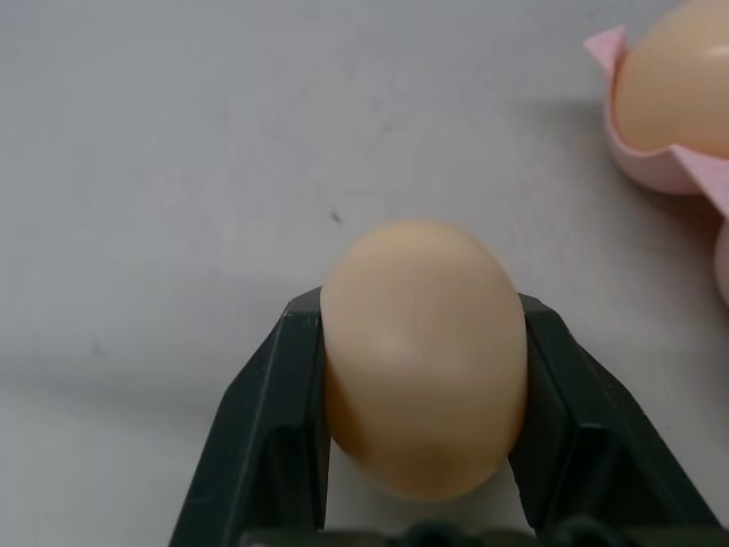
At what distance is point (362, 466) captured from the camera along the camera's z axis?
73 millimetres

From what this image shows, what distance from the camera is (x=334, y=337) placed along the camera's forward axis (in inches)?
2.82

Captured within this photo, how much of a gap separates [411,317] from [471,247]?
17 mm

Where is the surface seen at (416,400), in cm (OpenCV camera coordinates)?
(0.8, 1.8, 6.6)

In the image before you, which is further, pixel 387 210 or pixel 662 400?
pixel 387 210

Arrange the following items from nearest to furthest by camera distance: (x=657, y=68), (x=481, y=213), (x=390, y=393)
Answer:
(x=390, y=393) < (x=657, y=68) < (x=481, y=213)

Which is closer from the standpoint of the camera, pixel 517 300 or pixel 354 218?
pixel 517 300

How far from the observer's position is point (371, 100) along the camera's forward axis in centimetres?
13.7

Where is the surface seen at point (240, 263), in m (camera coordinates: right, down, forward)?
(-0.031, -0.003, 0.113)

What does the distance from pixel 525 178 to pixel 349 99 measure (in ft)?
0.189

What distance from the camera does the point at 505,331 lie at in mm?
70

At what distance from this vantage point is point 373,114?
135 mm

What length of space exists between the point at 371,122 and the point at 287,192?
3.4 cm

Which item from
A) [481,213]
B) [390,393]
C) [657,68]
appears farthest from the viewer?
[481,213]

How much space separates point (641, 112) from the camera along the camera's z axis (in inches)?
3.88

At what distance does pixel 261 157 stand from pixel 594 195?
0.091 metres

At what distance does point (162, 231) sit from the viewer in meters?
0.116

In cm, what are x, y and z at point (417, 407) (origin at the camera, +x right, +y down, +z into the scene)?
(0.8, 1.9, 6.6)

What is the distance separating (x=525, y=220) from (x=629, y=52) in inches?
1.78

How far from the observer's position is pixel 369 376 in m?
0.068

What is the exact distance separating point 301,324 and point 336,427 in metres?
0.018

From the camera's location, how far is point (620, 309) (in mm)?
102

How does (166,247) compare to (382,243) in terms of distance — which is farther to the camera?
(166,247)
